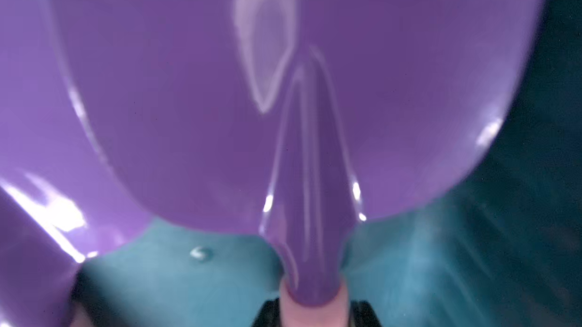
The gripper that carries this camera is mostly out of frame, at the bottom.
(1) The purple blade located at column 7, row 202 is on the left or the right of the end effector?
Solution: left
